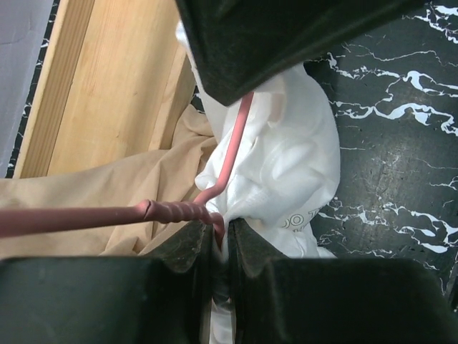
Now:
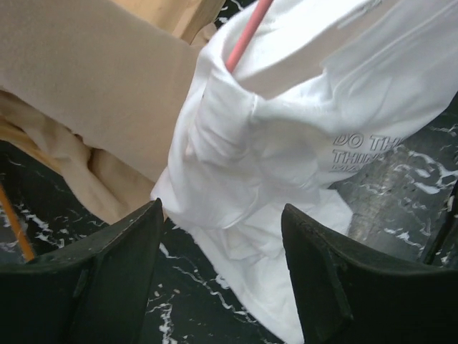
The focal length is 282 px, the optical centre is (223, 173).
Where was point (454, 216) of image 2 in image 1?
out of view
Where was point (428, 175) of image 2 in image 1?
[434, 234]
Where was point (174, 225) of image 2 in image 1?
hidden
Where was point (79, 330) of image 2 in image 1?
on the gripper
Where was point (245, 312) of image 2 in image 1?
out of view
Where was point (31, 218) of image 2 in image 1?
hidden
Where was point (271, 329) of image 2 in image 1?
out of view
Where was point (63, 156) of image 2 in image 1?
hidden
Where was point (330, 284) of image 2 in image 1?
on the gripper
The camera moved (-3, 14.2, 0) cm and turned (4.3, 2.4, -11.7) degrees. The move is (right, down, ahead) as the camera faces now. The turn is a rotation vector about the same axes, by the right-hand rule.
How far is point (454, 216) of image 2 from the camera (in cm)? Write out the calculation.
Match in image 1: out of view, so can't triangulate
Depth ≈ 32.0 cm
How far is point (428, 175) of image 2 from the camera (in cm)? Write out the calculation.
Match in image 1: (434, 234)
Lens distortion: small
Corrected for the turn = (434, 234) rotated by (-4.3, -2.4, 11.7) degrees = (402, 295)
Parallax in y = 295 - 175 = 120 px
Pixels from centre = 295 - 173 = 122 px
Depth = (focal length · move down - pixels from centre · move ahead) / parallax = (282 · 14.2 - 122 · 0) / 120 = (4004.4 - 0) / 120 = 4004.4 / 120 = 33.4 cm
